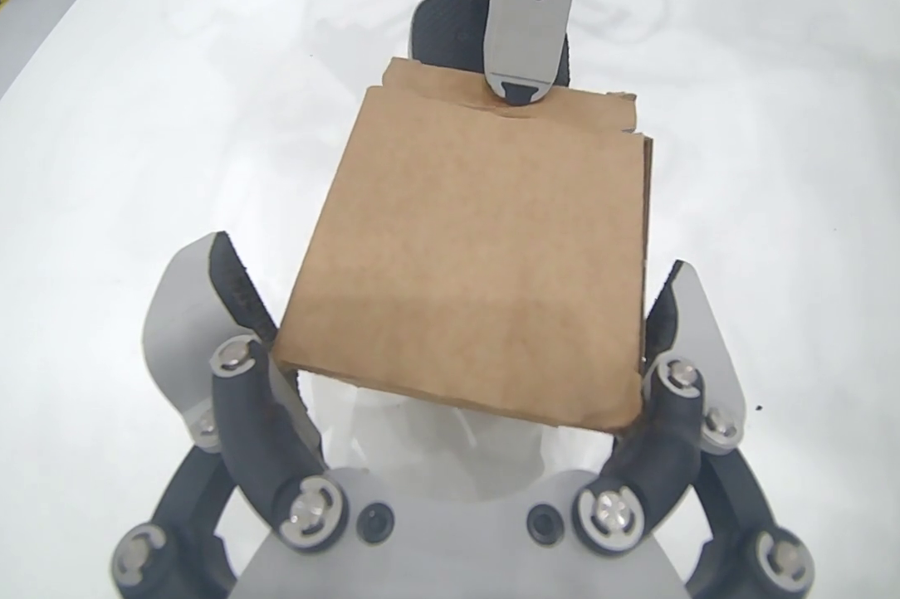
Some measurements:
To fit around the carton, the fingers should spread 3.3 in.
